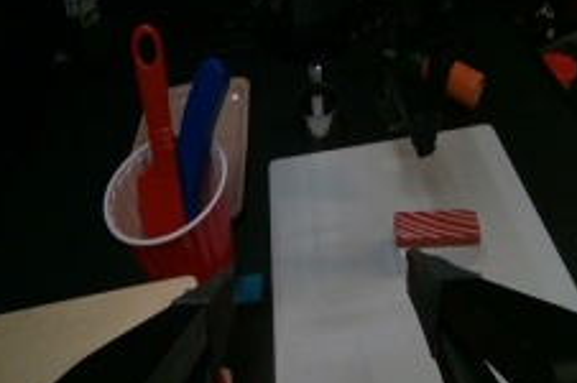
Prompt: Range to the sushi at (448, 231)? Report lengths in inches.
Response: 14.3 inches from the camera.

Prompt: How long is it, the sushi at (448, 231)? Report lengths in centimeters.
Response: It's about 7.5 centimeters long.

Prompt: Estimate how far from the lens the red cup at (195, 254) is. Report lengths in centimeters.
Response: 31.7 centimeters.

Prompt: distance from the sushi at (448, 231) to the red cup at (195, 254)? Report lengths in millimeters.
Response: Looks like 222 millimeters.

